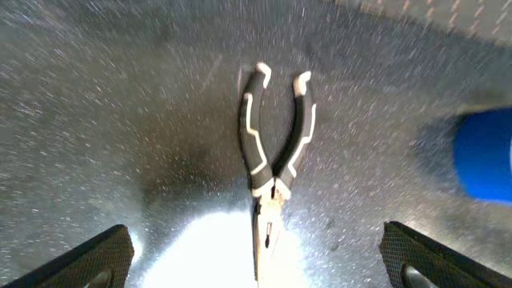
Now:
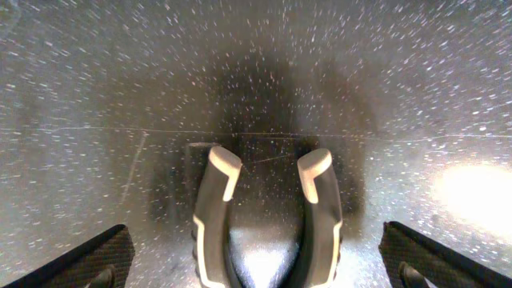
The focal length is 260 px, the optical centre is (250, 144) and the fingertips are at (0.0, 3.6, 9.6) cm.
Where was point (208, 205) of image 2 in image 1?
[255, 87]
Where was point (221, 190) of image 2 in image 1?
[262, 80]
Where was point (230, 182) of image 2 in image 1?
[267, 76]
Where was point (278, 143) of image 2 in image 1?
[283, 73]
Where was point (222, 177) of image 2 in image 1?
[263, 73]
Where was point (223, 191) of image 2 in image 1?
[263, 82]
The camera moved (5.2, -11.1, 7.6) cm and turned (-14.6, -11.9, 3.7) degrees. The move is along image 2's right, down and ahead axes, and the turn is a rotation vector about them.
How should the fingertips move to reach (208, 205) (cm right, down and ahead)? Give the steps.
Match in image 1: (255, 87)
Lens distortion: small
With the camera's turn undone = (255, 87) rotated by (14.6, 11.9, -3.7) degrees = (307, 7)
Parallax in y = 7 - 205 = -198 px
Pixels from centre = 7 - 144 = -137 px
Depth = (focal length · move down - pixels from centre · move ahead) / parallax = (260 · (-11.1) - (-137) · 7.6) / (-198) = (-2886 - (-1041.2)) / (-198) = -1844.8 / (-198) = 9.3 cm
Right of the camera = (x - centre x) · depth / focal length = (208 - 250) · 9.3 / 260 = -1.5 cm
Down from the camera = (y - centre y) · depth / focal length = (205 - 144) · 9.3 / 260 = 2.2 cm
From the fingertips = (right, down, depth) - fingertips = (-1.5, 2.2, 9.3) - (0.0, 3.6, 9.6) = (-1.5, -1.4, -0.3) cm
If I closed now, would that point be between the fingertips? maybe
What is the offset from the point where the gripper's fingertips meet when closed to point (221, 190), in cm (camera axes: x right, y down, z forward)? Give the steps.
Match in image 1: (262, 80)
Lens distortion: small
With the camera's turn undone = (262, 80) rotated by (14.6, 11.9, -3.7) degrees = (315, -3)
Parallax in y = -3 - 190 = -193 px
Pixels from centre = -3 - 144 = -147 px
Depth = (focal length · move down - pixels from centre · move ahead) / parallax = (260 · (-11.1) - (-147) · 7.6) / (-193) = (-2886 - (-1117.2)) / (-193) = -1768.8 / (-193) = 9.2 cm
Right of the camera = (x - centre x) · depth / focal length = (221 - 250) · 9.2 / 260 = -1.0 cm
Down from the camera = (y - centre y) · depth / focal length = (190 - 144) · 9.2 / 260 = 1.6 cm
From the fingertips = (right, down, depth) - fingertips = (-1.0, 1.6, 9.2) - (0.0, 3.6, 9.6) = (-1.0, -2.0, -0.4) cm
If I closed now, would that point be between the fingertips? no
